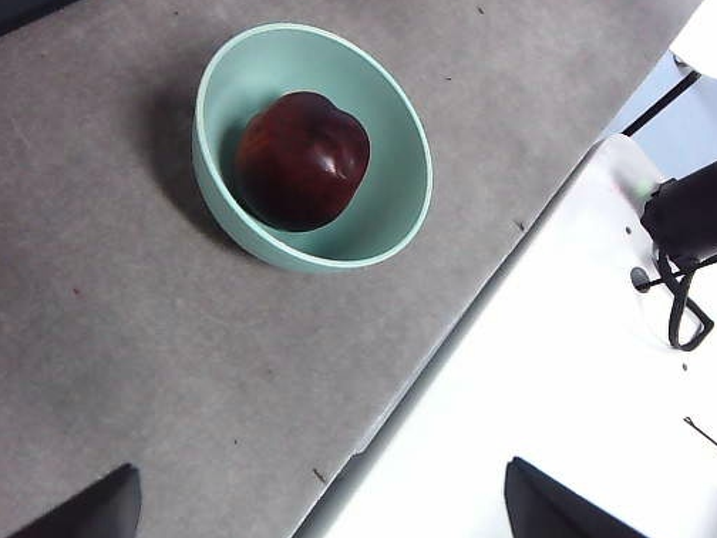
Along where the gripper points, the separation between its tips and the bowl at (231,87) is 225mm.
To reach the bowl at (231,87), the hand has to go left.
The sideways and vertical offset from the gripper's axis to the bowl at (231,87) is 46mm left and 69mm up.
